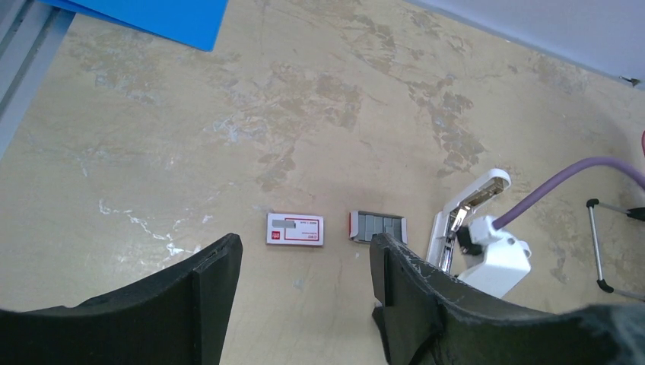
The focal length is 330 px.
**To pick up the small box at (x=292, y=228), how wide is it across in centimetres? Answer in JSON.**
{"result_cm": 3.6}

**The small box at (x=292, y=228) — real length in centimetres? Answer in JSON.**
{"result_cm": 6.8}

**How far back from the lens is the small box at (x=292, y=228) in centimetres? Answer in JSON.**
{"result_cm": 39.4}

